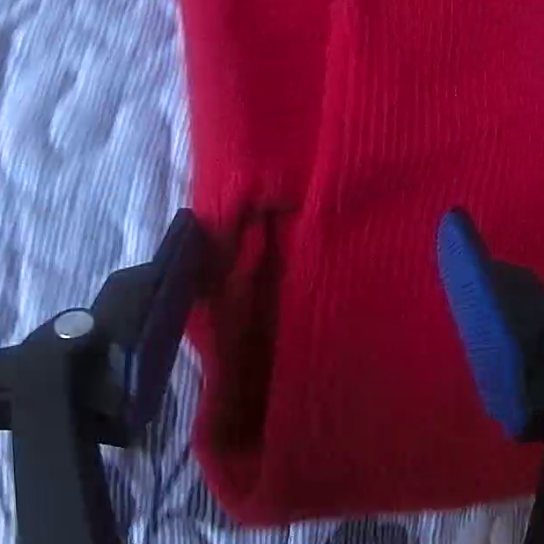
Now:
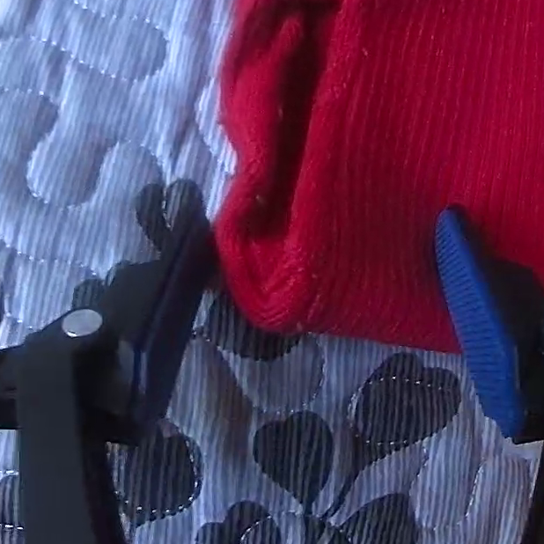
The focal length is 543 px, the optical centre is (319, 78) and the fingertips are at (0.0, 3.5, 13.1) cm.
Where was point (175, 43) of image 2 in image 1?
[132, 237]
